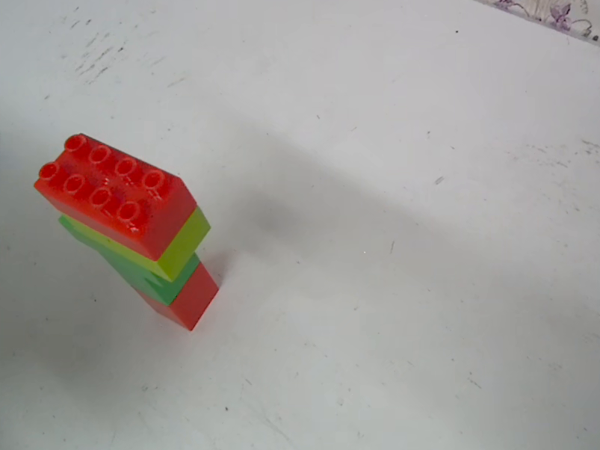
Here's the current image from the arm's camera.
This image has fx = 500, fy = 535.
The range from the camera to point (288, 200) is 14.9 in.
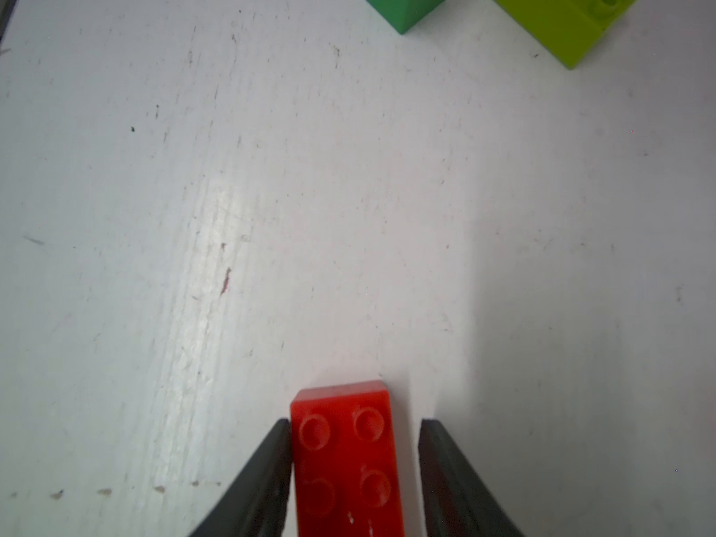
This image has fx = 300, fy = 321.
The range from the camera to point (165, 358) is 4.5 in.
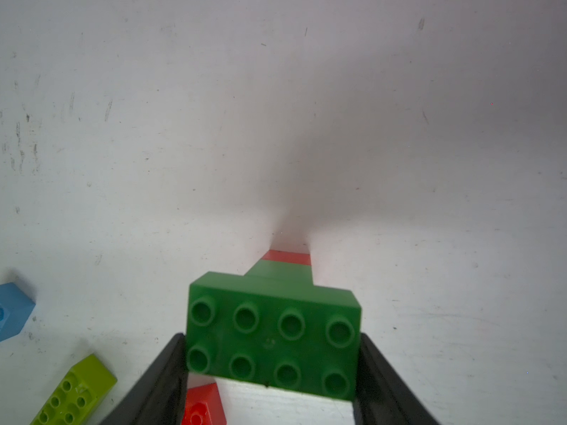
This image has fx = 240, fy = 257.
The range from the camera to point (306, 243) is 6.8 in.
